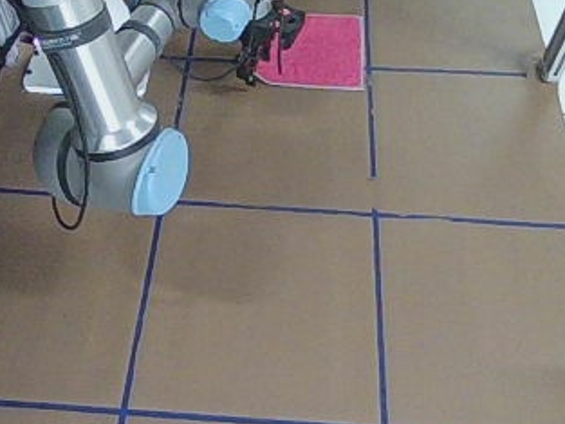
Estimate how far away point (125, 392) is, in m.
1.041
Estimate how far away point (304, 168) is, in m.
1.301
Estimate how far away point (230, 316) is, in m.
1.115
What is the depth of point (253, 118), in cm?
138.1
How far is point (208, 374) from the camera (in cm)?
105.7
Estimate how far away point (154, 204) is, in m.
0.860
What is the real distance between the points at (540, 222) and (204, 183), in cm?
62.9
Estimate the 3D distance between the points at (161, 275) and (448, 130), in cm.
65.6
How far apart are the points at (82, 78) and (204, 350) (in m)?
0.504
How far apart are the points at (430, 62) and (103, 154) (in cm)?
92.2
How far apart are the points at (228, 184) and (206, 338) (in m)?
0.321
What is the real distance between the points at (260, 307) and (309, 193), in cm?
26.1
